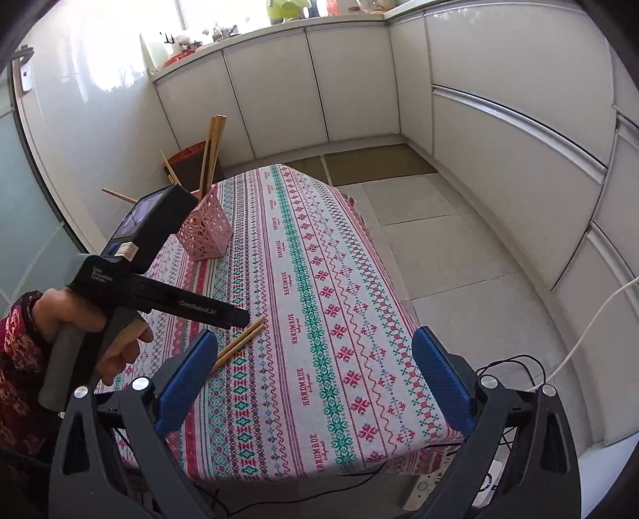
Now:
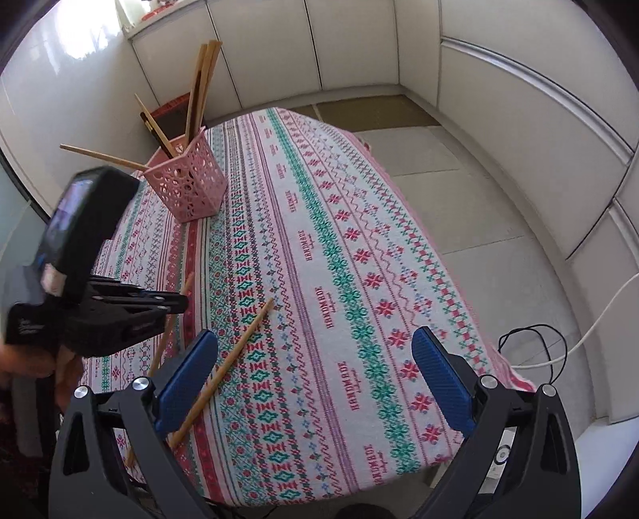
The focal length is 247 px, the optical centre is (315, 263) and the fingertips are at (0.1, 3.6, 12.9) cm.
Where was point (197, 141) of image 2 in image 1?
[208, 196]
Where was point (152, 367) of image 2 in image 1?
[160, 367]
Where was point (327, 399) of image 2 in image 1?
[286, 395]
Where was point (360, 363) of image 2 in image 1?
[313, 370]
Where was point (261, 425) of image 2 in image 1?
[235, 412]
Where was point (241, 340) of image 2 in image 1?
[230, 349]
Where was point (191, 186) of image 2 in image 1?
[203, 233]
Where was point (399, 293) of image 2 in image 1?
[350, 320]
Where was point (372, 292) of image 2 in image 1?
[330, 319]
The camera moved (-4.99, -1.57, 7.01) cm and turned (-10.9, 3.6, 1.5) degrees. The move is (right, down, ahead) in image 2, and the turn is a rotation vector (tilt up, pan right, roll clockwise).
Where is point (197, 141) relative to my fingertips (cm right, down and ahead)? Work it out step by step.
Same point in image 1: (208, 196)
Lens distortion: too large to triangulate
Depth by eye: about 24.8 cm
Right of the camera: about -14.3 cm
Down from the camera: about -14.9 cm
From the fingertips = (right, down, depth) - fingertips = (-14.3, -14.9, 24.8) - (0.1, 3.6, 12.9) = (-14.4, -18.5, 11.9) cm
Between the fingers? no
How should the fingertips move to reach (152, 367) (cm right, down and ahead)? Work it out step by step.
Same point in image 1: (160, 367)
Lens distortion: too large to triangulate
Depth by eye: about 20.0 cm
Right of the camera: about -17.1 cm
Down from the camera: about 10.9 cm
From the fingertips = (right, down, depth) - fingertips = (-17.1, 10.9, 20.0) - (0.1, 3.6, 12.9) = (-17.2, 7.3, 7.1) cm
Between the fingers? no
